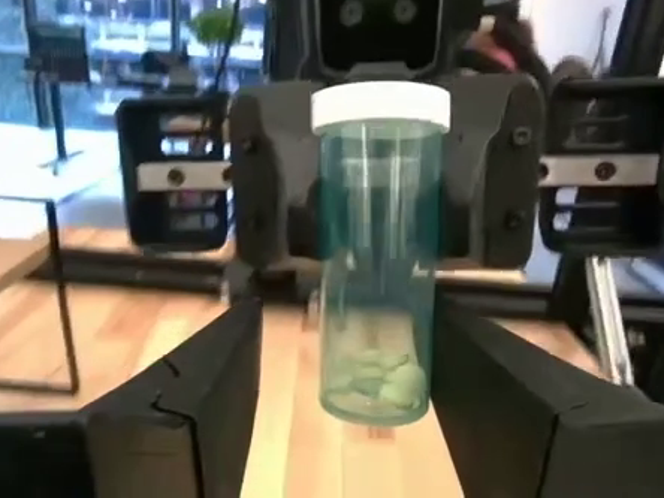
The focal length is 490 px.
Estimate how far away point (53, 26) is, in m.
3.699
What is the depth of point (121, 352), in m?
0.490
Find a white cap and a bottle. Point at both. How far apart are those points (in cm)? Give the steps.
White cap: at (352, 102), depth ≈ 9.0 cm
Bottle: at (382, 118), depth ≈ 8.9 cm
Difference across the image ≈ 0.6 cm
Depth difference = 9.0 − 8.9 = 0.1 cm
Distance = √(difference across the image² + depth difference²) = √(0.6² + 0.1²) = 0.6 cm
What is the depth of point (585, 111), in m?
0.159
